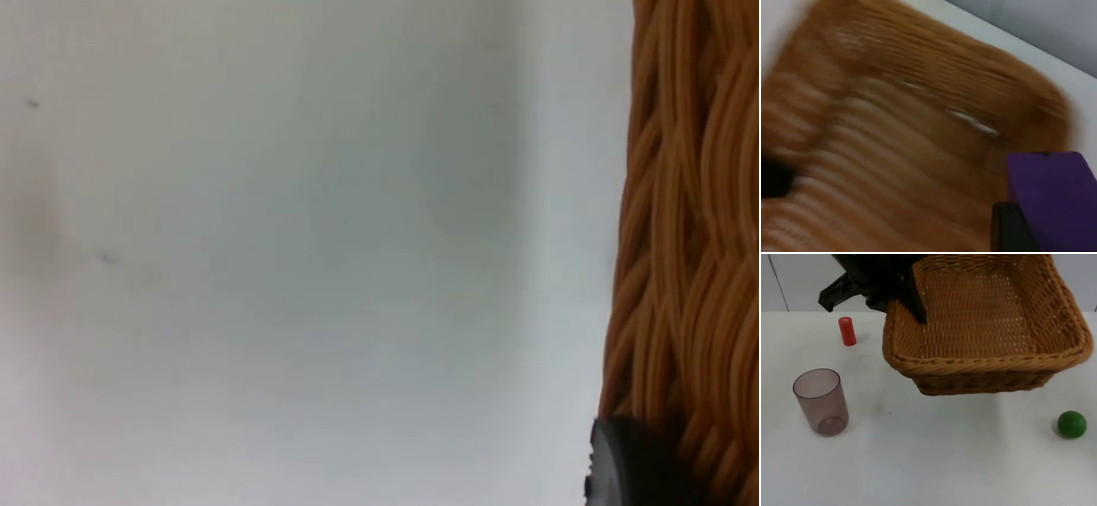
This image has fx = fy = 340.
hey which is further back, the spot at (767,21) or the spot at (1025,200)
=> The spot at (767,21)
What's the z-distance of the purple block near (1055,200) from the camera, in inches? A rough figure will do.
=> 5in
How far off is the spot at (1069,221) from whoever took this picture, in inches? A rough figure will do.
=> 4in
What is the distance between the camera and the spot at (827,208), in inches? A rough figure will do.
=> 18in
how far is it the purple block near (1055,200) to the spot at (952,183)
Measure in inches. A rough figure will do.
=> 14in
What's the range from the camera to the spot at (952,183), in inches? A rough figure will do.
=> 18in
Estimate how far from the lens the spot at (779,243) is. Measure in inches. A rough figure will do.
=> 17in
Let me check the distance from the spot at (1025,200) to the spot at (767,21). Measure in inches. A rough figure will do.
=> 22in
